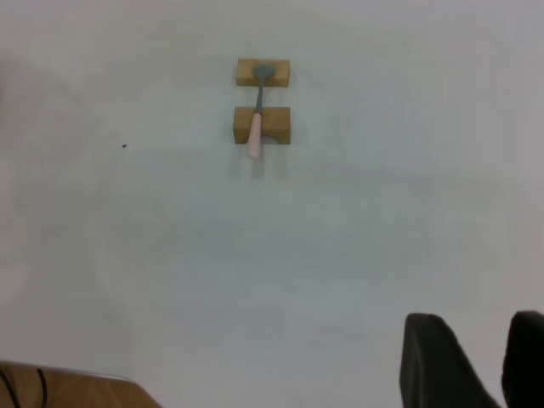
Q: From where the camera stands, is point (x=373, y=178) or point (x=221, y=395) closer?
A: Point (x=221, y=395).
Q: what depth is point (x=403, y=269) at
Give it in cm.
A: About 50 cm.
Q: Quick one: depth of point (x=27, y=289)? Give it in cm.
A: About 49 cm.
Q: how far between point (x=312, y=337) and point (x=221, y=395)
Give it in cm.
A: About 9 cm.
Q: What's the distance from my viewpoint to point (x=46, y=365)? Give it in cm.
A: About 46 cm.
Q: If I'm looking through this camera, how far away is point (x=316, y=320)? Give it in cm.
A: About 47 cm.
